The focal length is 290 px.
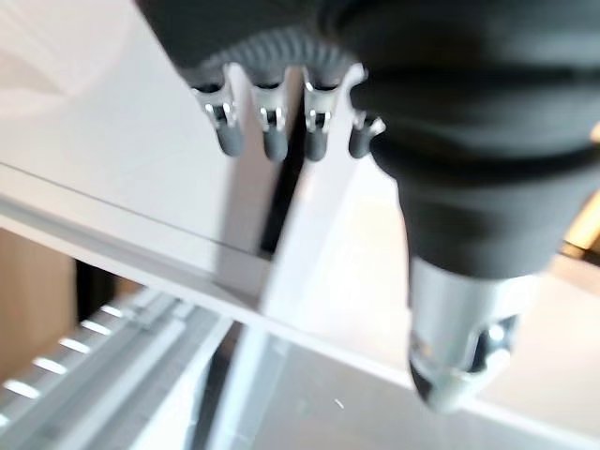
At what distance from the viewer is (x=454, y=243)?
5.5 cm

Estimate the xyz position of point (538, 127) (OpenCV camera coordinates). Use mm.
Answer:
(35, -17, 44)

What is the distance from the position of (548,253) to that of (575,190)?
0.043ft

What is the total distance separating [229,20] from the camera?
0.065 m

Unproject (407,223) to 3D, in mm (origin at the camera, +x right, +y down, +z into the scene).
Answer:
(21, -4, 62)

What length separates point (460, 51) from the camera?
43 millimetres

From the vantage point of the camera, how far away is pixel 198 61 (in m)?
0.077

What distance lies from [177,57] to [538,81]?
0.081m

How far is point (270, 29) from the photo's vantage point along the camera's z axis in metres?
0.064

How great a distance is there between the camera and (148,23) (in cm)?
7.2

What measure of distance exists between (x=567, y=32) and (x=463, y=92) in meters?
0.013

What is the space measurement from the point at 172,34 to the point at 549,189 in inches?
3.43

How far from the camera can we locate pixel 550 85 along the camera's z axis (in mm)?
41

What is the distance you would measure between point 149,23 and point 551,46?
3.28 inches

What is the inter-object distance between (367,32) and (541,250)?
0.050m

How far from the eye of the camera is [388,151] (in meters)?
0.061

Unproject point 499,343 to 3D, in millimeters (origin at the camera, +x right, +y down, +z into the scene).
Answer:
(41, 22, 63)

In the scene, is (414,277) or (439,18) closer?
(439,18)

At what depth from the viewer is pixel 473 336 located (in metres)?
0.063

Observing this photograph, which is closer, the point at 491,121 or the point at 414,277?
the point at 491,121
